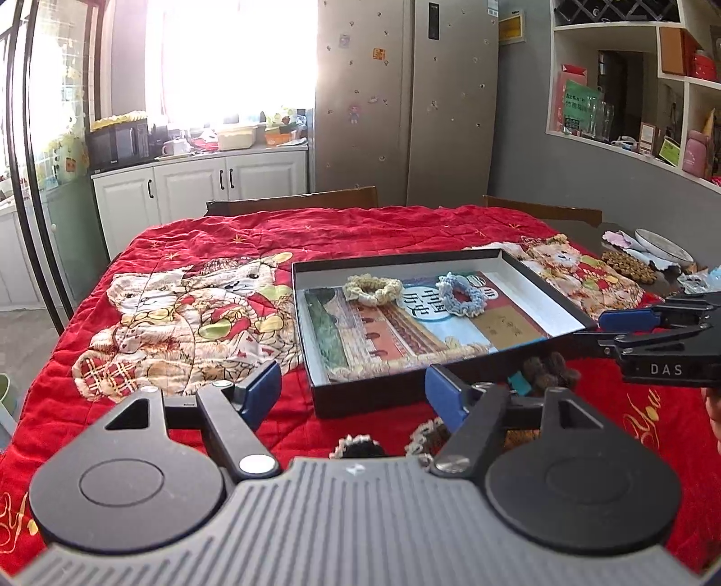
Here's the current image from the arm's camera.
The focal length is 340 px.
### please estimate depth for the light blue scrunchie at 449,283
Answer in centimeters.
That's 39.8 cm.

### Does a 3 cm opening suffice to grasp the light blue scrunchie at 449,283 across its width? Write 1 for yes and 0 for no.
0

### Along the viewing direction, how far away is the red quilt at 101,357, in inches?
The camera is 11.5 in from the red quilt at 101,357.

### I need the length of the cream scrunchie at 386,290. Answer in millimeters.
About 68 mm, I think.

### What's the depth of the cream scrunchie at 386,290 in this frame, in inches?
The cream scrunchie at 386,290 sits about 15.1 in away.

